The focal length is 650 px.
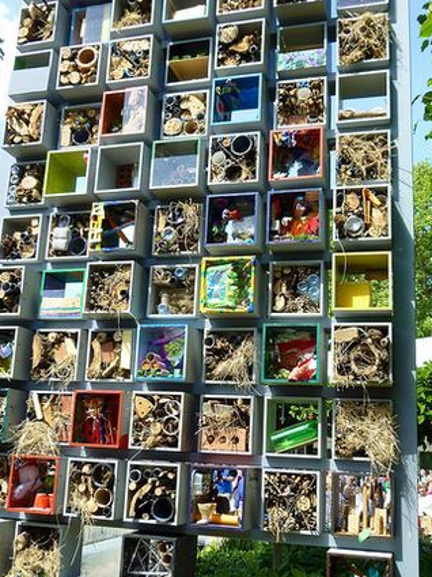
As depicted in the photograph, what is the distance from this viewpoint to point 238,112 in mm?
4625

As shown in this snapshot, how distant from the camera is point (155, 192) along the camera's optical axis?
4.65m

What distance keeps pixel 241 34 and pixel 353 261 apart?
1.88 m

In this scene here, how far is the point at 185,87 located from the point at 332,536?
128 inches

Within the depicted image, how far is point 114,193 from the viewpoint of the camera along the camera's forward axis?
4745 mm

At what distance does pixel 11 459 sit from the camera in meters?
4.51

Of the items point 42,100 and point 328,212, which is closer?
point 328,212

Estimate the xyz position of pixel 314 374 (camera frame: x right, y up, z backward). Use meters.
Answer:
(0.60, -0.53, -3.98)

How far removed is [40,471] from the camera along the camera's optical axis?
449cm

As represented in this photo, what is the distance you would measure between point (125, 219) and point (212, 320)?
0.96 m

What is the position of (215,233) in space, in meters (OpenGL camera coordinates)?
(0.00, 0.37, -4.41)

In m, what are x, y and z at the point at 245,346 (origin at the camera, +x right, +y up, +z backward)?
(0.19, -0.37, -4.23)

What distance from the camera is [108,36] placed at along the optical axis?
5.17 metres

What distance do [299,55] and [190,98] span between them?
0.83 metres

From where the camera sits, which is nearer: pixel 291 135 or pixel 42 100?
pixel 291 135

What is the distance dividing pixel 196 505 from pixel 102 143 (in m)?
2.65

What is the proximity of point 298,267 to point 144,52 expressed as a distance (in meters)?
2.03

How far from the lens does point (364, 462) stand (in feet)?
12.7

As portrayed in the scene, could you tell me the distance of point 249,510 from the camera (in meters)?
3.99

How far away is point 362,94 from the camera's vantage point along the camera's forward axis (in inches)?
179
